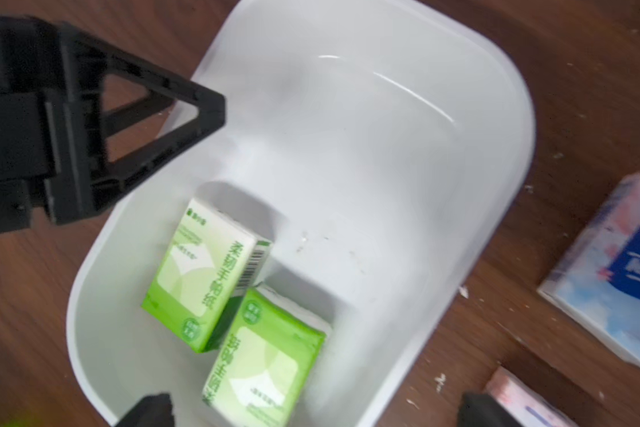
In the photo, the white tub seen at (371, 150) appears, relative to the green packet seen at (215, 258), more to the right.
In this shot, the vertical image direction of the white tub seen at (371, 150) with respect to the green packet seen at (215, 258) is up.
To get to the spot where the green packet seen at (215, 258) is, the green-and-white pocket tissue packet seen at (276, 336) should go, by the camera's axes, 1.5 inches left, 1.5 inches up and 0.5 inches forward.
